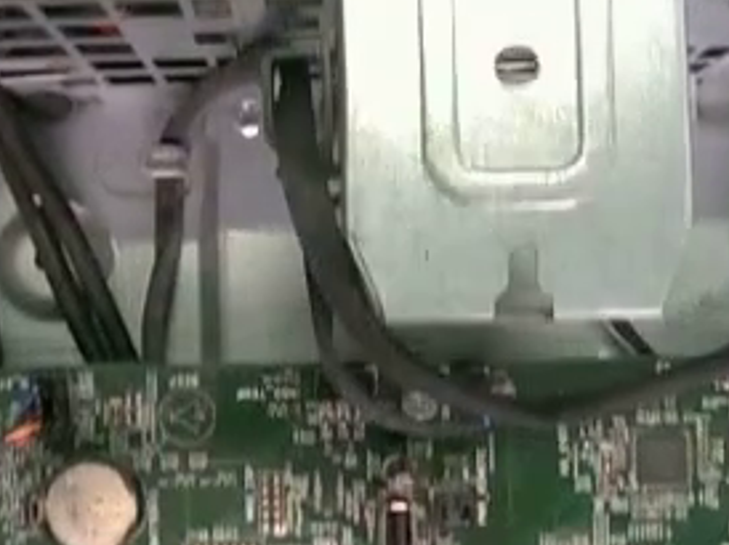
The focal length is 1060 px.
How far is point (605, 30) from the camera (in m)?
0.148
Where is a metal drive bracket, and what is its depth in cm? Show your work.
Location: (517, 86)
Opposite edges: (343, 16), (683, 7)
Size in the image = sqrt((683 - 343)^2 + (16 - 7)^2) = 340 px
Actual size ≈ 4.8 cm
Depth = focal length * actual size / size in the image = 1060 * 4.8 / 340 = 15.0 cm
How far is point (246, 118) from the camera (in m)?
0.243
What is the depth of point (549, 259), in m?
0.147
